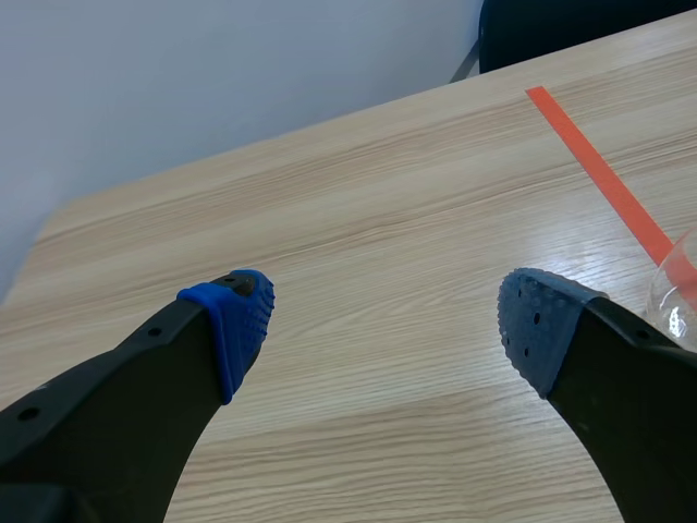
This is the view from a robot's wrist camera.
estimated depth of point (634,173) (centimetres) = 37.2
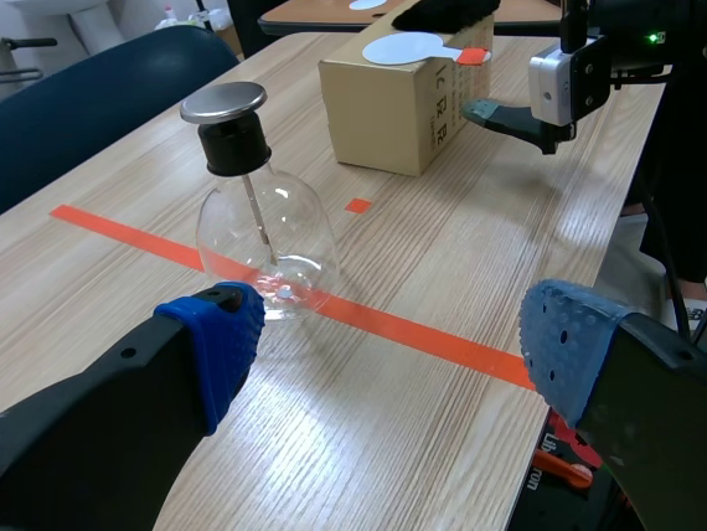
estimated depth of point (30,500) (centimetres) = 6.4
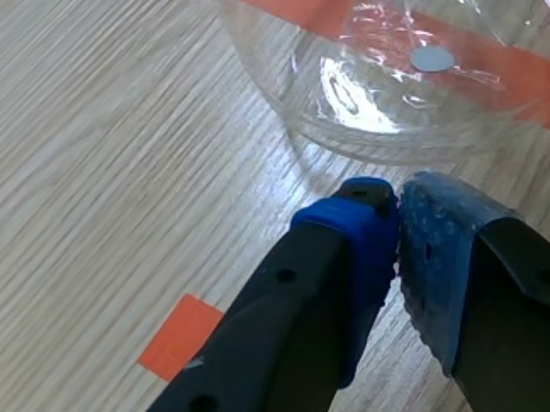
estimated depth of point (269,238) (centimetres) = 16.8
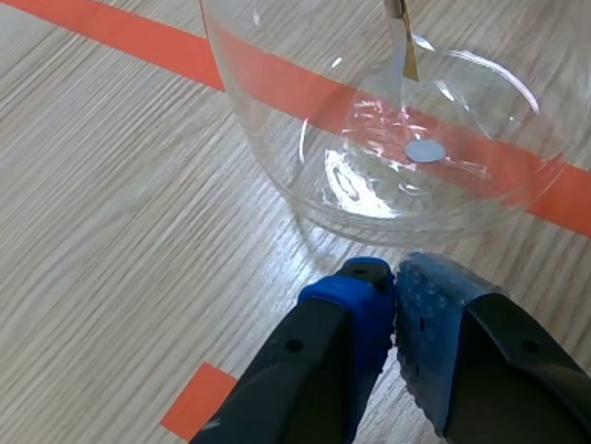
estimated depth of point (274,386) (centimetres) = 8.0
